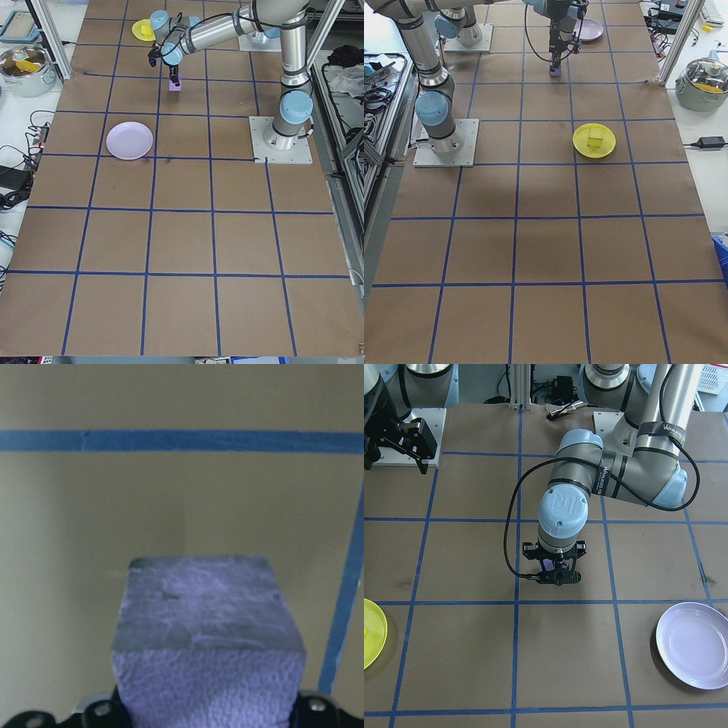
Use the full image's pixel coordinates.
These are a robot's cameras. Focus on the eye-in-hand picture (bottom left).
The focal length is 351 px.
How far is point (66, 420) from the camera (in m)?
0.17
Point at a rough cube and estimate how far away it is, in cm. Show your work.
Location: (207, 645)
Edges: (113, 641), (302, 641)
Span in pixels = 302 - 113 = 189 px
Real span ≈ 5.6 cm
Depth = focal length * real span / span in pixels = 351 * 5.6 / 189 = 10.4 cm
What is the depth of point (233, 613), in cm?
11.2
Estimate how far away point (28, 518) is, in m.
0.19
